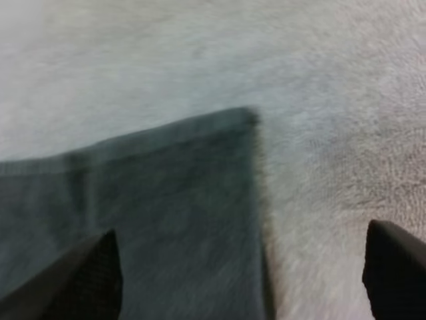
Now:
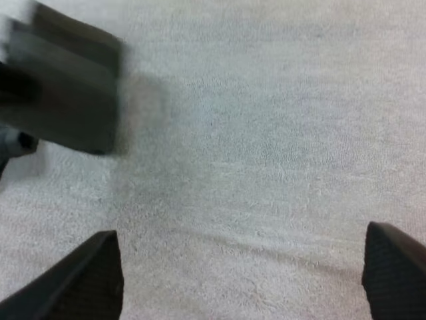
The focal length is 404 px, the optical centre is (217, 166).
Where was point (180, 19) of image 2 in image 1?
[39, 25]
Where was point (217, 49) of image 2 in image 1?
[92, 52]
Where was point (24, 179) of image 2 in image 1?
out of view
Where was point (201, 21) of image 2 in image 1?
[63, 17]
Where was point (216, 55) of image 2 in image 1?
[94, 63]
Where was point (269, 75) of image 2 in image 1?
[169, 69]
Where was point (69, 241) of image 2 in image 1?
out of view
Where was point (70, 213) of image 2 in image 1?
out of view
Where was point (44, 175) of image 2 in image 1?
out of view
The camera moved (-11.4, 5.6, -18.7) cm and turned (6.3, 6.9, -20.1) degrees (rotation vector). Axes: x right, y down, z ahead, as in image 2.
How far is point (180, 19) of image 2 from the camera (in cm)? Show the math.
Same point in image 1: (39, 25)
Lens distortion: small
Without the rotation = (39, 25) rotated by (-6.3, -6.9, 20.1) degrees = (41, 5)
Parallax in x = 41 − 180 = -139 px
Pixels from centre = 41 − 217 = -176 px
Depth = (focal length × move right − pixels from centre × move ahead) / parallax = (404 × (-11.4) − (-176) × (-18.7)) / (-139) = (-4605.6 − 3291.2) / (-139) = -7896.8 / (-139) = 56.8 cm
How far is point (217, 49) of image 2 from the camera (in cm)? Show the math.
Same point in image 1: (92, 52)
Lens distortion: small
Without the rotation = (92, 52) rotated by (-6.3, -6.9, 20.1) degrees = (83, 50)
Parallax in x = 83 − 217 = -134 px
Pixels from centre = 83 − 217 = -134 px
Depth = (focal length × move right − pixels from centre × move ahead) / parallax = (404 × (-11.4) − (-134) × (-18.7)) / (-134) = (-4605.6 − 2505.8) / (-134) = -7111.4 / (-134) = 53.1 cm
